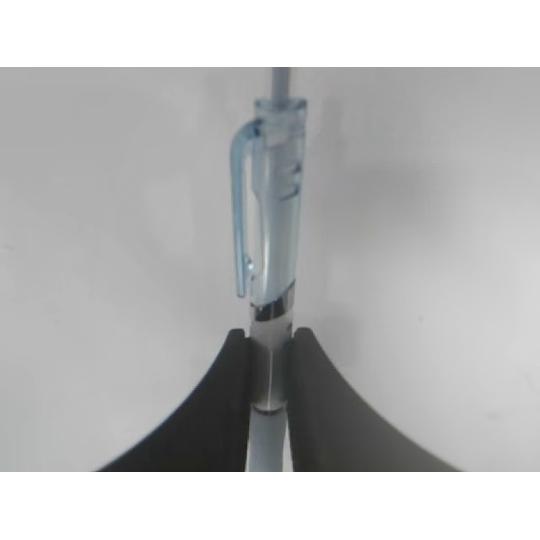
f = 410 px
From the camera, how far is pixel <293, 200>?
I'd estimate 0.147 m.
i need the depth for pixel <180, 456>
The depth is 0.063 m.
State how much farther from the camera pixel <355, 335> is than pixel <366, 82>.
By about 0.033 m.
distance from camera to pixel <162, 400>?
Roughly 0.188 m.
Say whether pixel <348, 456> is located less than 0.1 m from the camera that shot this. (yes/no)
yes
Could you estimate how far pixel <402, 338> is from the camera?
The depth is 0.164 m.
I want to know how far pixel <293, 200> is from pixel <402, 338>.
0.070 m or so.
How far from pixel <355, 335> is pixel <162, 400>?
My estimate is 0.092 m.
